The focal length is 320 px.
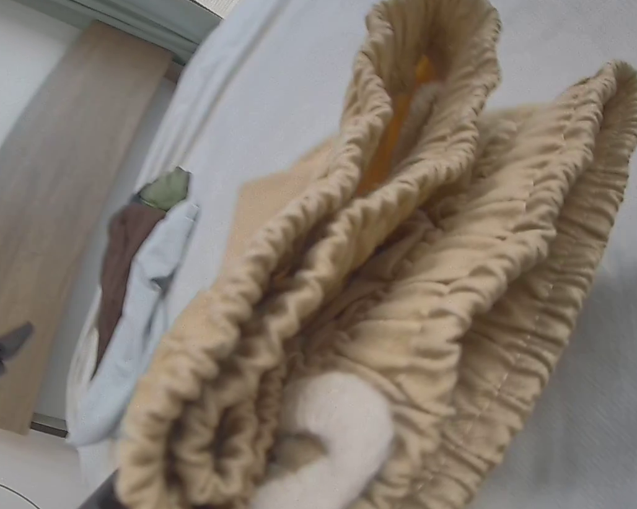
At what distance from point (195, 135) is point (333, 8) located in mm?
368

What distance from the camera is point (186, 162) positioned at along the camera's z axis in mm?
570

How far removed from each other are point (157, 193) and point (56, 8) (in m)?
1.213

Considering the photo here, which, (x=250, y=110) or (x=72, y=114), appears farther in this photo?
(x=72, y=114)

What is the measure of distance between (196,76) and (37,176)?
598 mm

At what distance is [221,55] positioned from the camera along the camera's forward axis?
0.698 m

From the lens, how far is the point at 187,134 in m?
0.639

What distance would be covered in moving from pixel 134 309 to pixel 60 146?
81.6 centimetres

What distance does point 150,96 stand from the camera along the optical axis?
1.036m

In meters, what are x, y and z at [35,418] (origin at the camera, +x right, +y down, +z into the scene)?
(-0.779, 0.505, 0.635)

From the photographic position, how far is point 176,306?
1.222 ft

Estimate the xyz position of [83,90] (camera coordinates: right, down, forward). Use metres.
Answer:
(-0.814, -0.593, 0.853)

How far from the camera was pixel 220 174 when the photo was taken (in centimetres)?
40.7

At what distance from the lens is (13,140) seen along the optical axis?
0.674m

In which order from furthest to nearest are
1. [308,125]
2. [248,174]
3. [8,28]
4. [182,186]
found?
[8,28] → [182,186] → [248,174] → [308,125]

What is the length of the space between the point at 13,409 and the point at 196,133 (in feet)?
2.961

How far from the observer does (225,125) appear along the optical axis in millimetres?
462

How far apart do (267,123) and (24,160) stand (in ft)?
3.018

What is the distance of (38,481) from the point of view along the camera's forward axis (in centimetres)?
62.3

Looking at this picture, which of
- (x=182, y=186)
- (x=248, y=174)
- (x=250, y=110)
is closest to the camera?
(x=248, y=174)

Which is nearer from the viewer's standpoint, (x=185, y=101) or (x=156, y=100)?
(x=185, y=101)

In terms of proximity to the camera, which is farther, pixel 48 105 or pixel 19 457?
pixel 48 105

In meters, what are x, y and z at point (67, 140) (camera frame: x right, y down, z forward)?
(-0.807, -0.375, 0.798)
